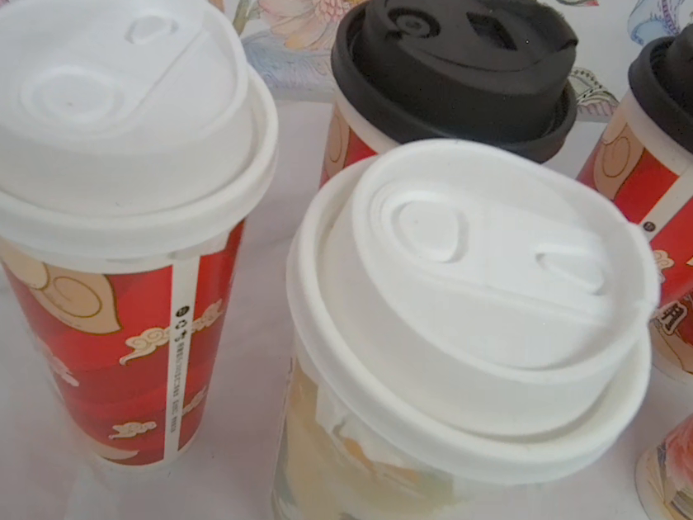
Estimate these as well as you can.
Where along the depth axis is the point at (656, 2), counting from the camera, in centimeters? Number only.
54.0
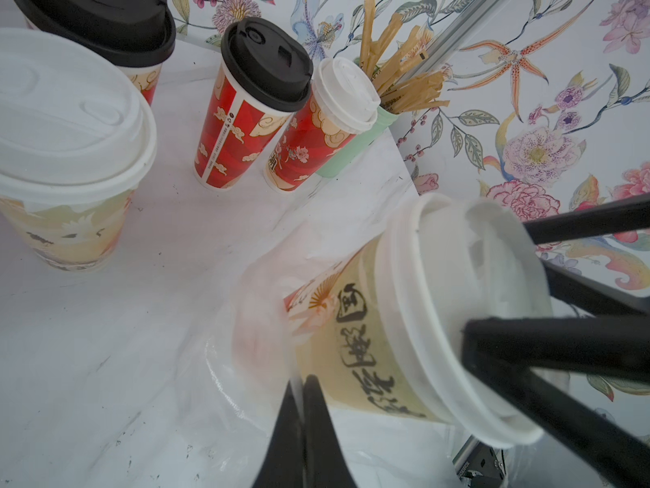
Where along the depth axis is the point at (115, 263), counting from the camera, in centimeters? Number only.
25.6
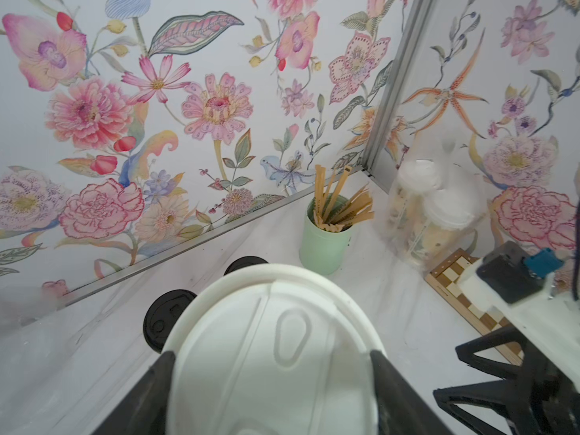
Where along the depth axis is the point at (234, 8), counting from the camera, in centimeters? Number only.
42.0
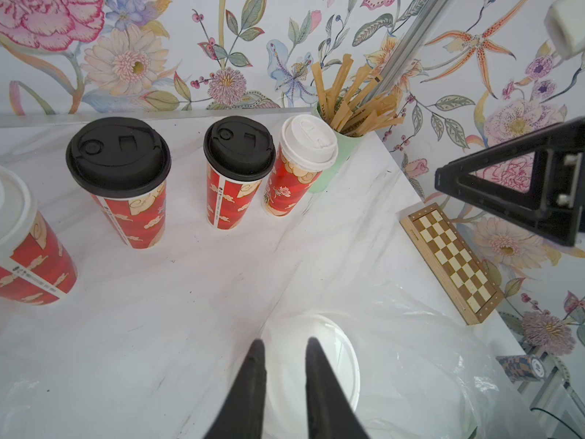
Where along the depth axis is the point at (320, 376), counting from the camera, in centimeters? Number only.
7.6
